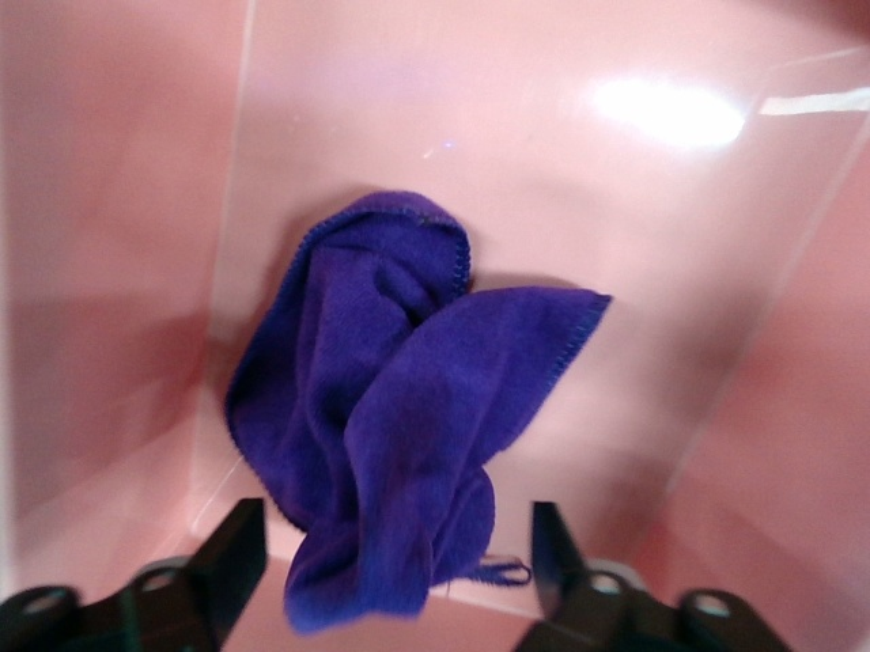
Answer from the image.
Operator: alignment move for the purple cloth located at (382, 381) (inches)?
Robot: 0.3 inches to the left, then 1.6 inches up
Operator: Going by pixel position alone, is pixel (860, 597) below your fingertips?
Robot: yes
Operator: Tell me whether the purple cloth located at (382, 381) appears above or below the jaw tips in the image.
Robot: above
